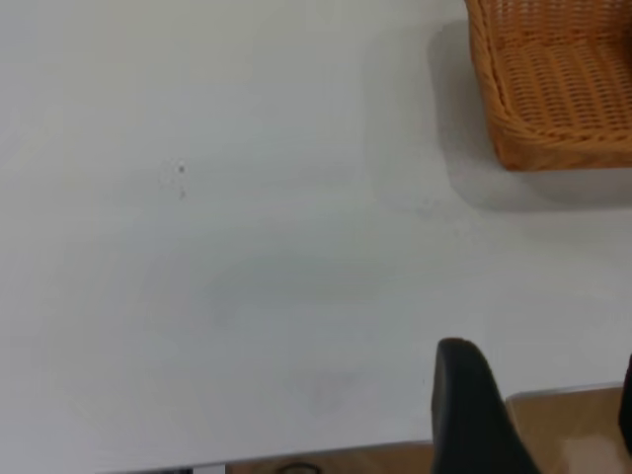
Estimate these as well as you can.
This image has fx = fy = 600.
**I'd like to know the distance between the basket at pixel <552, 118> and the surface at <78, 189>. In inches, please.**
About 15.3 in, straight-line.

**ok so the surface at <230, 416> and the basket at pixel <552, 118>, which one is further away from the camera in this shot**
It would be the basket at pixel <552, 118>.

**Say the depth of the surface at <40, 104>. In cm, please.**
It's about 51.7 cm away.

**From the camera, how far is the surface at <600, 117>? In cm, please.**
Close to 50.6 cm.

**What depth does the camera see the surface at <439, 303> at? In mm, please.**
The surface at <439, 303> sits about 444 mm away.

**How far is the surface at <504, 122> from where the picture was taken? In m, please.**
Roughly 0.414 m.

